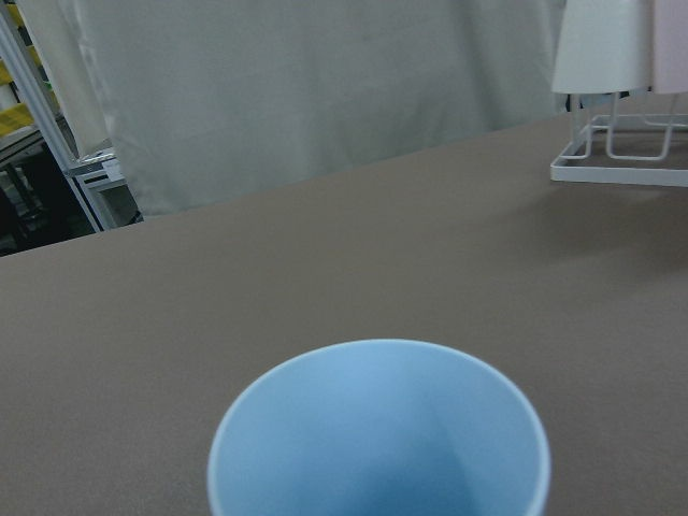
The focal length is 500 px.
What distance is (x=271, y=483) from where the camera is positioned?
0.496 ft

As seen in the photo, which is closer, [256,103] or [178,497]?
[178,497]

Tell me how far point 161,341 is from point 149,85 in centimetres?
91.3

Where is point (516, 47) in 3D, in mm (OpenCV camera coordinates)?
(371, -460, 1077)

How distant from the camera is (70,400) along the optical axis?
356 mm

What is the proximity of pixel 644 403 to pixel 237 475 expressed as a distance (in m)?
0.20

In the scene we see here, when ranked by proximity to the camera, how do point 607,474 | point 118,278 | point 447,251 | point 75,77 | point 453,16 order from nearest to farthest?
1. point 607,474
2. point 447,251
3. point 118,278
4. point 453,16
5. point 75,77

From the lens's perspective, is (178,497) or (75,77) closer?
(178,497)

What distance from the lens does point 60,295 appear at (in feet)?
1.70

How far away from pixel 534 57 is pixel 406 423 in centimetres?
111.3

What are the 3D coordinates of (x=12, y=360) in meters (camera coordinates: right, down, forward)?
(-0.284, 0.085, 0.425)

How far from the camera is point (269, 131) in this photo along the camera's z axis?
3.842ft

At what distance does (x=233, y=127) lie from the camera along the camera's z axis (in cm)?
116.6

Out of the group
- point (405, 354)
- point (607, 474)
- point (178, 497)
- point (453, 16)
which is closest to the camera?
point (405, 354)

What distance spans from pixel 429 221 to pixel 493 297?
132mm

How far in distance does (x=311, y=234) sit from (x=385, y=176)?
0.13 metres

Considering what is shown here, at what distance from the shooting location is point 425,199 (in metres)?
0.49

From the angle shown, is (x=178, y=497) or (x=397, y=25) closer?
(x=178, y=497)

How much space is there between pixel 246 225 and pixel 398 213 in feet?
0.57

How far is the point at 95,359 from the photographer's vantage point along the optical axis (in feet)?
1.29

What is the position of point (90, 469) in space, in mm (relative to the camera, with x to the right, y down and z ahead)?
(-149, 122, 292)

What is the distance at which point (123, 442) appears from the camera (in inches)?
12.01

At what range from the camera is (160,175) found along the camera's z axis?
122.3 cm
